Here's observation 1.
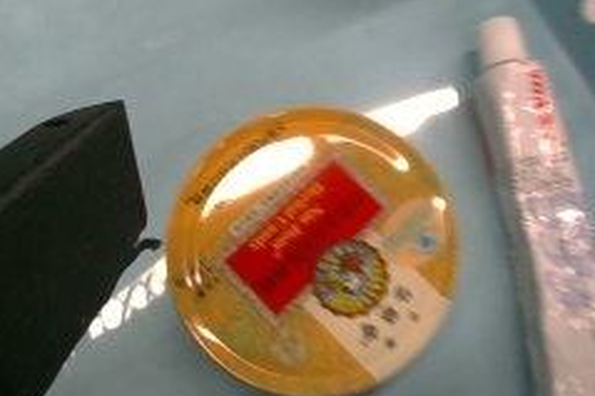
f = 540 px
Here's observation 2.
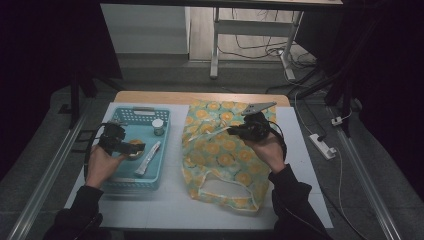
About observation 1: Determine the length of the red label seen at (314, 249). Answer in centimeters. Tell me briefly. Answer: Approximately 3.5 centimetres.
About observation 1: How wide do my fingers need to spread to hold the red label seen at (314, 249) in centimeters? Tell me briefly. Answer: Approximately 1.5 centimetres.
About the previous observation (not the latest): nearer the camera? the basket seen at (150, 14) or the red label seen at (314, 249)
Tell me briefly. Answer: The red label is in front.
